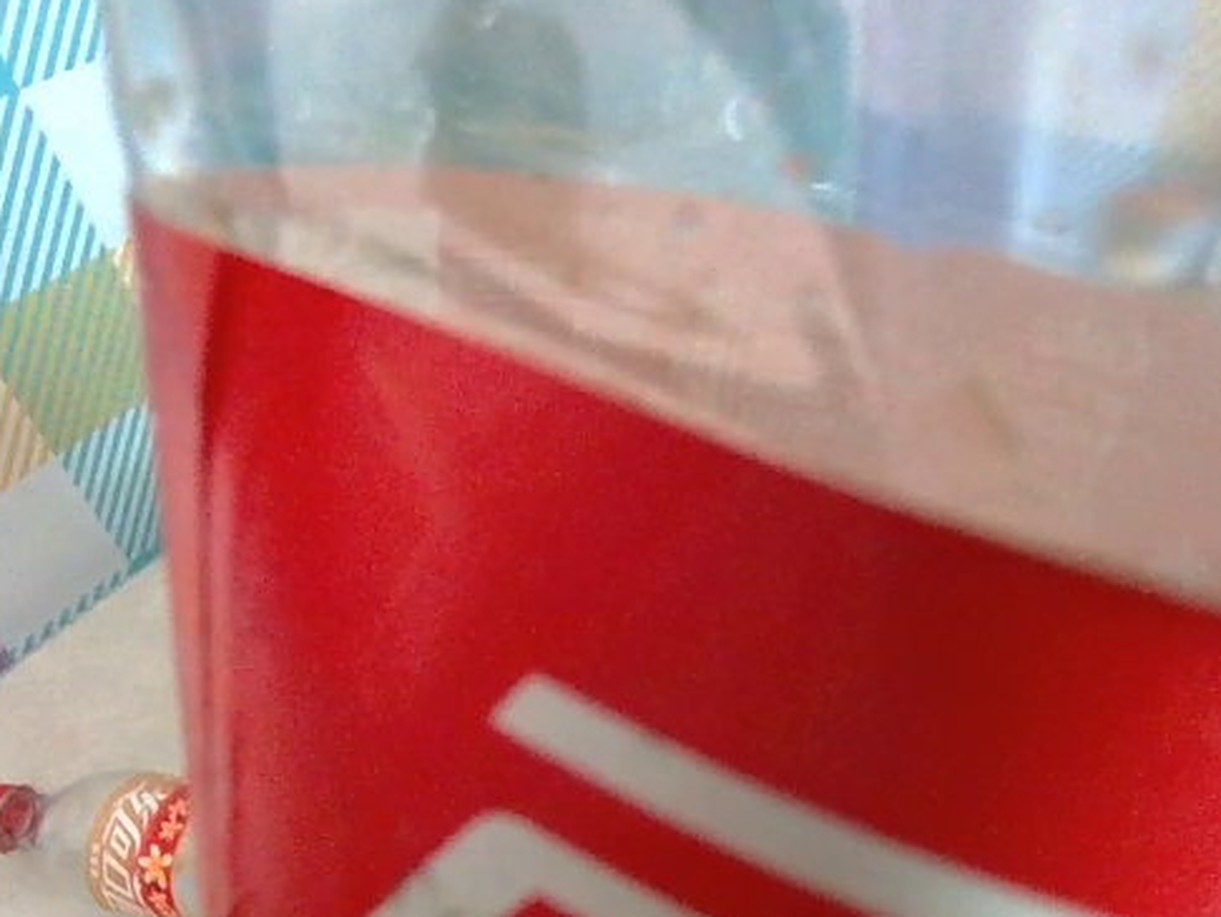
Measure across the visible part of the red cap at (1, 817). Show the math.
Real size: about 3.0 cm
Opposite edges: (1, 785), (1, 850)
Apparent size = 850 - 785 = 65 px
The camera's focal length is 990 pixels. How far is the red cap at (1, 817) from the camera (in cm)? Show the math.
Distance from the camera = focal length * real size / apparent size = 990 * 3.0 / 65 = 45.7 cm
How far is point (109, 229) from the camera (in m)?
0.56
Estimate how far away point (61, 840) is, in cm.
43.3
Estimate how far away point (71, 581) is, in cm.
61.2
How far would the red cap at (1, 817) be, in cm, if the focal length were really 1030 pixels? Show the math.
Distance from the camera = focal length * real size / apparent size = 1030 * 3.0 / 65 = 47.5 cm
